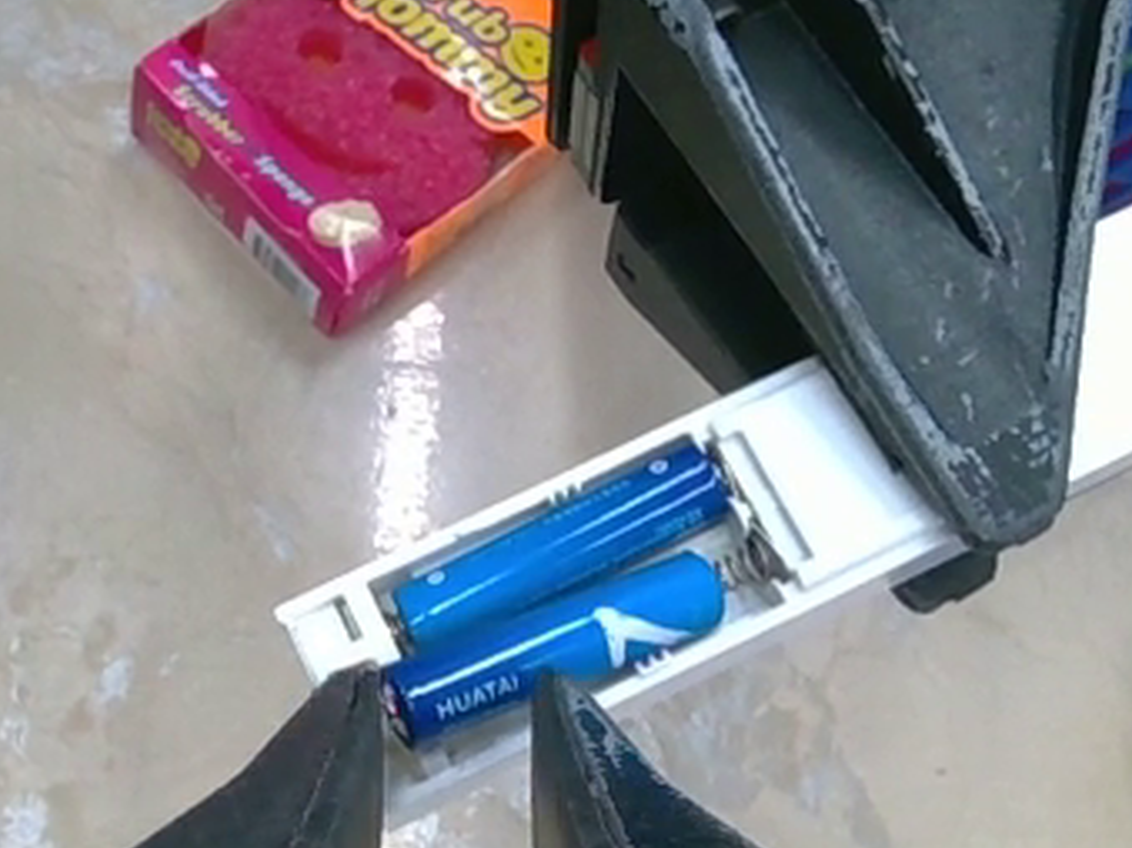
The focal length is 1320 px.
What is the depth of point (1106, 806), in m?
0.48
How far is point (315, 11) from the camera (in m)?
0.44
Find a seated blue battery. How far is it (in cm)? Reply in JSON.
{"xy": [676, 495], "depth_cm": 16.2}
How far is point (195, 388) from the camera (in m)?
0.44
